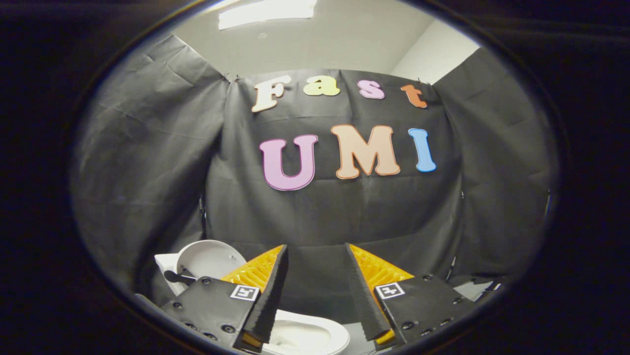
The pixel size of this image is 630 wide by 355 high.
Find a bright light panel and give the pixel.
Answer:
[266, 11]

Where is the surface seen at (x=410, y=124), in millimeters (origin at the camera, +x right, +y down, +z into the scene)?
(536, -399, 772)

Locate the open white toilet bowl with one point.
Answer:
[307, 335]

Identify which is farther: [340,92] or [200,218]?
[340,92]

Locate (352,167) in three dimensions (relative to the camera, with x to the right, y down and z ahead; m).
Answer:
(0.155, -0.084, 0.714)

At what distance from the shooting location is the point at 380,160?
0.719m

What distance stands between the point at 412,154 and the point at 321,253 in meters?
0.725

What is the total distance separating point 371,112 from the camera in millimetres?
777

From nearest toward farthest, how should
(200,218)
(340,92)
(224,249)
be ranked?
1. (224,249)
2. (200,218)
3. (340,92)

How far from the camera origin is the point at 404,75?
4.042ft

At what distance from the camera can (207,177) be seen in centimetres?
72.0

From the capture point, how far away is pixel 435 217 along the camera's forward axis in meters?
0.705

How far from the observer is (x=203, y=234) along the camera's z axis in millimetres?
637

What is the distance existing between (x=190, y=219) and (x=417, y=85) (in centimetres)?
181.5

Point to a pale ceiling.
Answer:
(344, 39)

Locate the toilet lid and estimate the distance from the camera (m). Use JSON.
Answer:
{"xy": [209, 259], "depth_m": 0.379}

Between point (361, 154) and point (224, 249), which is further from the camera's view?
point (361, 154)

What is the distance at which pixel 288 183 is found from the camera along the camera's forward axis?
726 millimetres

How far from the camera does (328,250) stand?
2.209 feet

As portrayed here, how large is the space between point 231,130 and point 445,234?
1.425 meters

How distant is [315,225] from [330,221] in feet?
0.233
